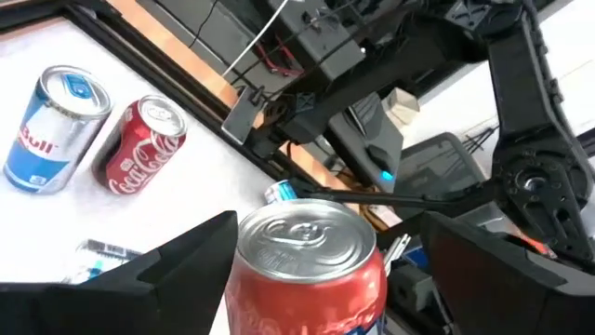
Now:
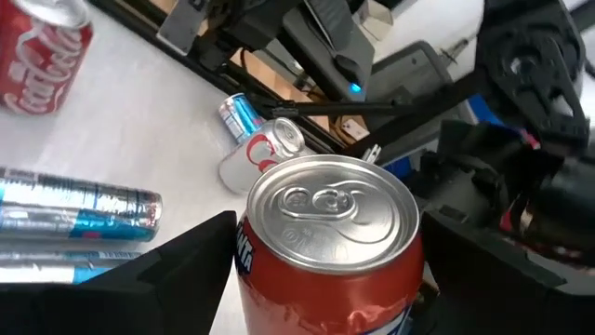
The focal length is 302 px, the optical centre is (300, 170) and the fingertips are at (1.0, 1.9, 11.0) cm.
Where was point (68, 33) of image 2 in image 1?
[171, 140]
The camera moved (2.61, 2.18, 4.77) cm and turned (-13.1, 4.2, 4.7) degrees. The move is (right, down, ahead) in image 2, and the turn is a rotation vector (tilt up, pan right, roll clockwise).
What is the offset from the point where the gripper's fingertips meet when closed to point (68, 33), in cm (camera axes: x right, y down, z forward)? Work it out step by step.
In image 1: (171, 140)
Lens distortion: small
Corrected for the turn = (171, 140) rotated by (13.1, -4.2, -4.7) degrees = (132, 78)
Parallax in x = 132 - 68 = 64 px
Pixels from centre = 132 - 300 = -168 px
Depth = (focal length · move right - pixels from centre · move ahead) / parallax = (302 · 2.61 - (-168) · 4.77) / 64 = (788.22 - (-801.36)) / 64 = 1589.58 / 64 = 24.8 cm
Right of the camera ≈ -19.3 cm
Down from the camera ≈ -11.4 cm
Offset = (right, down, depth) - fingertips = (-19.3, -11.4, 24.8) - (1.0, 1.9, 11.0) = (-20.3, -13.3, 13.8) cm
If I closed now, would that point be between the fingertips? no
